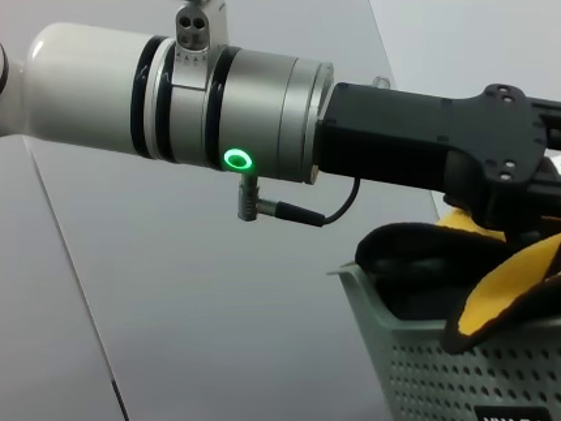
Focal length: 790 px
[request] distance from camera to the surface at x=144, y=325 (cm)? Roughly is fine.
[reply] 75 centimetres
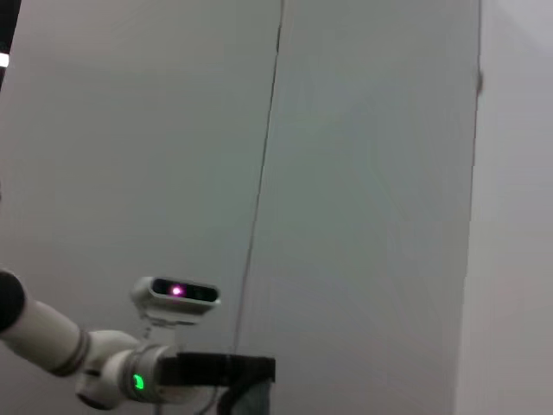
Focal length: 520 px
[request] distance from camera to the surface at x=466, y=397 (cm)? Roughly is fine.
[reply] 88 centimetres
